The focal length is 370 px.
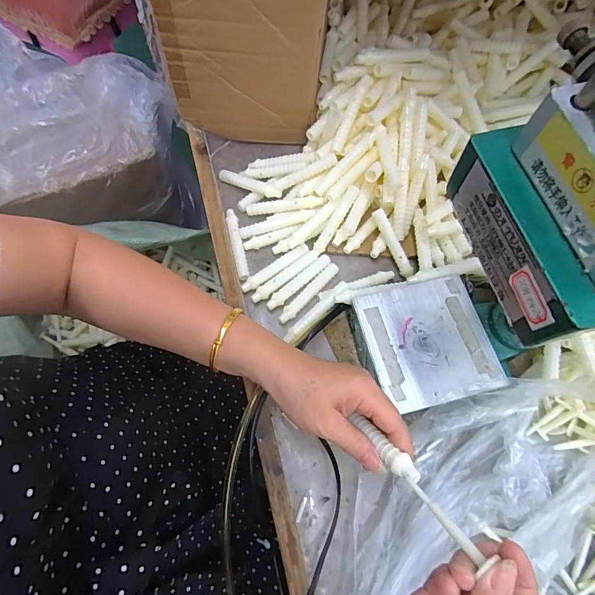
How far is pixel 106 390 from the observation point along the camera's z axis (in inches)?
13.57

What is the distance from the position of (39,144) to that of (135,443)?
0.745 metres

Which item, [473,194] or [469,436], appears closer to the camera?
[473,194]

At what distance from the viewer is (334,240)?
445mm

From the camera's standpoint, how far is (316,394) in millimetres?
278

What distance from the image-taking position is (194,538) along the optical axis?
0.339 metres

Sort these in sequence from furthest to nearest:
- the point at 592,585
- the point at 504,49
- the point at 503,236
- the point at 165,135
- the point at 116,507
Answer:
the point at 165,135, the point at 504,49, the point at 592,585, the point at 116,507, the point at 503,236

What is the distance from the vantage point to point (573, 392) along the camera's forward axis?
326 mm

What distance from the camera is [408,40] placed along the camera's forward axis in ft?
1.510

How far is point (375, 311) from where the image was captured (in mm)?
380

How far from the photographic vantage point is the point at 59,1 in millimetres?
1029

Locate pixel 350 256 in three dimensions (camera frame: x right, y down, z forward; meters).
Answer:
(0.065, -0.050, 0.455)

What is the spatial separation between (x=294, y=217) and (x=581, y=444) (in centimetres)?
37.7

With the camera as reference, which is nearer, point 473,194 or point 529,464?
point 473,194

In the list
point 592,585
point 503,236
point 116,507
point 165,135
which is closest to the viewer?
point 503,236

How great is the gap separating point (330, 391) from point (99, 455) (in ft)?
0.593

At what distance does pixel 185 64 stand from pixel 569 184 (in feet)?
1.352

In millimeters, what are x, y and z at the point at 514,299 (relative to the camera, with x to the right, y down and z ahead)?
(95, 1, 163)

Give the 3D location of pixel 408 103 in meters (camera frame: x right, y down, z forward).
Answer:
(0.128, -0.223, 0.429)

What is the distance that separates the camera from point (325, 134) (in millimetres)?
459

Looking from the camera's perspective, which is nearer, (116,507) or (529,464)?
(116,507)

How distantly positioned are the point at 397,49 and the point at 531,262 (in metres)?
0.417

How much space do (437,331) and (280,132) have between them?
32.8cm
